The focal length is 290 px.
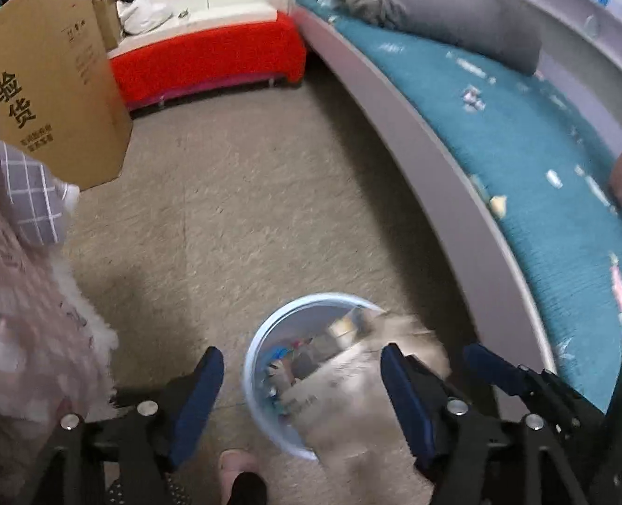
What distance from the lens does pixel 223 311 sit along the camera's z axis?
0.67 metres

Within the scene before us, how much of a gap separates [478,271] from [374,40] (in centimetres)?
65.3

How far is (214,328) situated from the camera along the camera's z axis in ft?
2.13

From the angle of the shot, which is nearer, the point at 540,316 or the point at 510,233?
the point at 540,316

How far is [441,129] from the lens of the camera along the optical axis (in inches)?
17.06

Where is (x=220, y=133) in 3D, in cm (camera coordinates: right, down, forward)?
(-33.4, -45.5, 98.5)

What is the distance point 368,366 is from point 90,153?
1055 mm

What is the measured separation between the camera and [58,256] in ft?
0.85

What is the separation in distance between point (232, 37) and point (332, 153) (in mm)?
632

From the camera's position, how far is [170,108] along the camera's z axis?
106.6cm

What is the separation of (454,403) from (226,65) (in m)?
1.28

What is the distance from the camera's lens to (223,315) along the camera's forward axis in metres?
0.67

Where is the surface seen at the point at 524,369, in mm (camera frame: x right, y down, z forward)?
(150, 76, 146)

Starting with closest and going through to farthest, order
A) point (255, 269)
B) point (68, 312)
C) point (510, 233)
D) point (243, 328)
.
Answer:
point (68, 312) → point (510, 233) → point (243, 328) → point (255, 269)

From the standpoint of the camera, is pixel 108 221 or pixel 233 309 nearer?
pixel 233 309

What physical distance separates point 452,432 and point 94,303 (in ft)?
2.90

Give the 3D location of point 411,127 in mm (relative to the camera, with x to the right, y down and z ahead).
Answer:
(197, -249, 504)

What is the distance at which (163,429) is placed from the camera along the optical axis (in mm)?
62

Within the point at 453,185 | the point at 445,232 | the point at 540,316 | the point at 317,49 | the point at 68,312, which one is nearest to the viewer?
the point at 68,312

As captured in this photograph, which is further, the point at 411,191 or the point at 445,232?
the point at 411,191

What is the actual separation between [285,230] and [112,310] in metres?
0.54

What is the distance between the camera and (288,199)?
2.797 feet

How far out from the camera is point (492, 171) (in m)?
0.38
